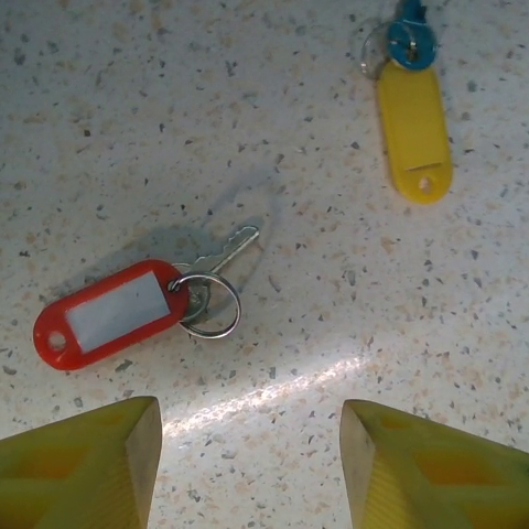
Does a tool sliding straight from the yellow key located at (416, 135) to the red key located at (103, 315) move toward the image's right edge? no
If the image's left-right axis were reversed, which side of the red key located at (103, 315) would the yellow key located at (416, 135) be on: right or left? left
